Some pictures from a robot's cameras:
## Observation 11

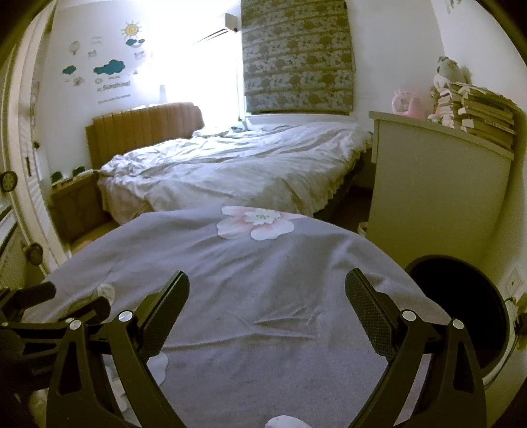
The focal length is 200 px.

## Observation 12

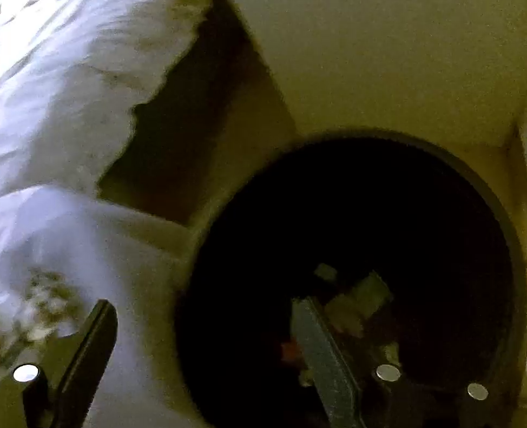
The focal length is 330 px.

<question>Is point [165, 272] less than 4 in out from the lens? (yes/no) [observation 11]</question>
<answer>no</answer>
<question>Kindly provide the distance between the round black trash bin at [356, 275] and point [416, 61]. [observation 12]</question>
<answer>I'd say 16.8 in.</answer>
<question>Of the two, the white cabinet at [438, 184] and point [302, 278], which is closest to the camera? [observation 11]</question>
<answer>The closer one is point [302, 278].</answer>
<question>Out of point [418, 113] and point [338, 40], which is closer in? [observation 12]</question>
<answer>It's point [338, 40].</answer>
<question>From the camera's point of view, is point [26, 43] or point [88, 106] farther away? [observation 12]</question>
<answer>It would be point [26, 43].</answer>
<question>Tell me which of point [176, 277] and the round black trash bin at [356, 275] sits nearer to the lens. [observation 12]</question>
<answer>Point [176, 277].</answer>
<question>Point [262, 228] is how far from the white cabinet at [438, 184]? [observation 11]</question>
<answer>approx 25.2 in</answer>
